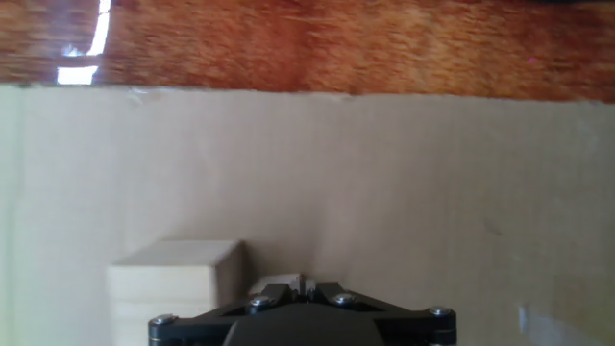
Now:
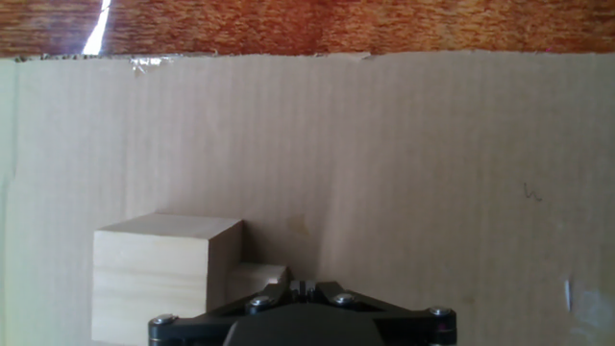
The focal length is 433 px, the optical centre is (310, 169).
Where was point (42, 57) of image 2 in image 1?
[43, 84]
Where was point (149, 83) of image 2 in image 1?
[146, 113]
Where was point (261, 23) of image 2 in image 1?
[249, 61]
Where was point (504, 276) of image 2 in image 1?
[465, 300]
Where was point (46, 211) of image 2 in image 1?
[46, 229]
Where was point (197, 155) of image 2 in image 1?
[188, 181]
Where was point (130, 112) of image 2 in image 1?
[126, 140]
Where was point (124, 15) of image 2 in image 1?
[121, 47]
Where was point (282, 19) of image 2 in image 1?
[269, 58]
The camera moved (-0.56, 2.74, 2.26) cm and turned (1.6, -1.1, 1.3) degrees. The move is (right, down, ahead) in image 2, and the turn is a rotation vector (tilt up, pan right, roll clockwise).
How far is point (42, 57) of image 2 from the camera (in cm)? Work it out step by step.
Match in image 1: (43, 84)
Lens distortion: small
Without the rotation = (43, 84) rotated by (-1.6, 1.1, -1.3) degrees = (54, 103)
Disparity in y = 103 - 57 = 46 px
Pixels from centre = 103 - 169 = -66 px
Depth = (focal length · move down - pixels from centre · move ahead) / disparity = (433 · 2.74 - (-66) · 2.26) / 46 = (1186.42 - (-149.16)) / 46 = 1335.58 / 46 = 29.0 cm
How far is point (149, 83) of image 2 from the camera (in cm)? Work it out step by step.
Match in image 1: (146, 113)
Lens distortion: small
Without the rotation = (146, 113) rotated by (-1.6, 1.1, -1.3) degrees = (155, 129)
Disparity in y = 129 - 83 = 46 px
Pixels from centre = 129 - 169 = -40 px
Depth = (focal length · move down - pixels from centre · move ahead) / disparity = (433 · 2.74 - (-40) · 2.26) / 46 = (1186.42 - (-90.4)) / 46 = 1276.82 / 46 = 27.8 cm
